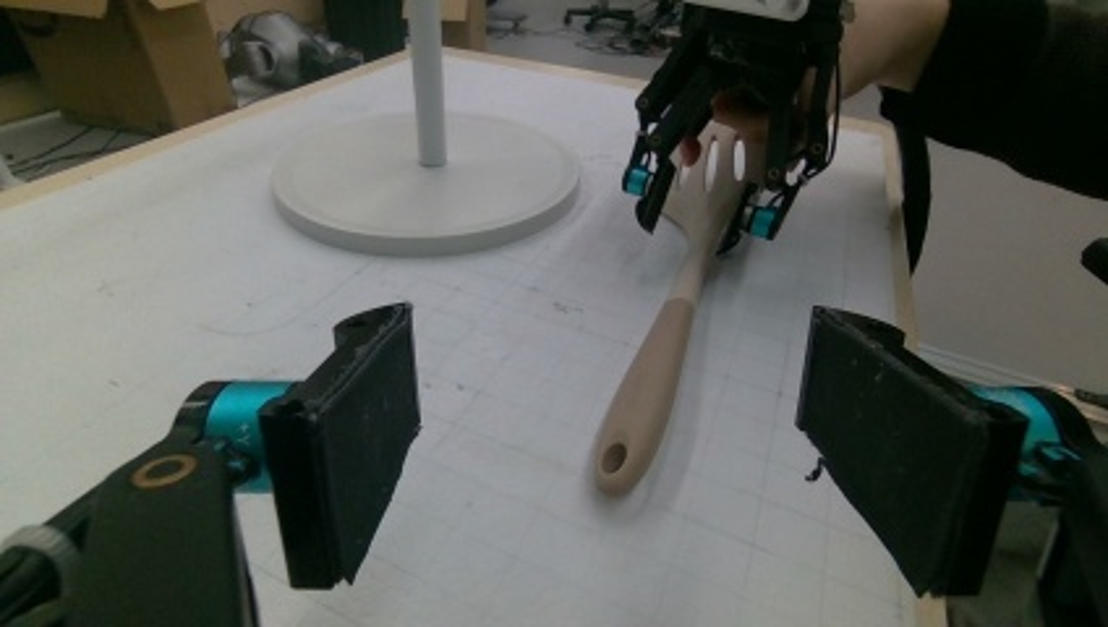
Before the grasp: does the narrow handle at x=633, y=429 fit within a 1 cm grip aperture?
no
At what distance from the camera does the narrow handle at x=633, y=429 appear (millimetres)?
I'd say 211 mm.
